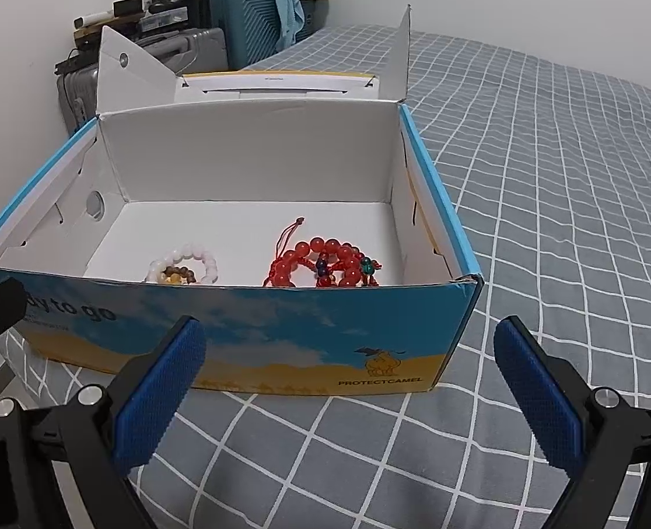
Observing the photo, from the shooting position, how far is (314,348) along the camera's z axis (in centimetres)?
19.0

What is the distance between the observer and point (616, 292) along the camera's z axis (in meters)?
0.270

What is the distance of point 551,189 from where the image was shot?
41.9cm

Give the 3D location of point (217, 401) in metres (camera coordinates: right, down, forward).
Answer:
(-0.076, 0.097, 0.232)

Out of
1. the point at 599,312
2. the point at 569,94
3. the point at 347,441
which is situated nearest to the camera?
the point at 347,441

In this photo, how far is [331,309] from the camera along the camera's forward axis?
0.540ft

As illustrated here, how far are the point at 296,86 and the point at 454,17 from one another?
0.829 metres

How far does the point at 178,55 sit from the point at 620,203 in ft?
3.236

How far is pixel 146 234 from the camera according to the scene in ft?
1.174

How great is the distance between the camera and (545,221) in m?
0.363

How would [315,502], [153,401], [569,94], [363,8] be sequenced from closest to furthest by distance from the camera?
[153,401], [315,502], [569,94], [363,8]

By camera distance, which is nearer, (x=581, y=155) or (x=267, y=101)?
(x=267, y=101)

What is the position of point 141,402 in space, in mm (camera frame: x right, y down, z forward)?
(-43, 33, 71)

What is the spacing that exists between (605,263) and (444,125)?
389mm

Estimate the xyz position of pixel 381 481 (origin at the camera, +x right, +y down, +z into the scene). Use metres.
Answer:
(0.030, 0.131, 0.186)

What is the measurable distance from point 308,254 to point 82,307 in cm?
20.2

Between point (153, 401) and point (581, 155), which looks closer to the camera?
point (153, 401)

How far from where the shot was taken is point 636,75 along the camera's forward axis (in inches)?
28.23

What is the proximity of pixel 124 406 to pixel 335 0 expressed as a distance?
56.38 inches

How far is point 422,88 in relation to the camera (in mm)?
737

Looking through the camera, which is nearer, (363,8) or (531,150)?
(531,150)

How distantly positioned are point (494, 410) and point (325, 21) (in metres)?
1.406

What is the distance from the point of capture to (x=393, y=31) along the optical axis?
1.012m
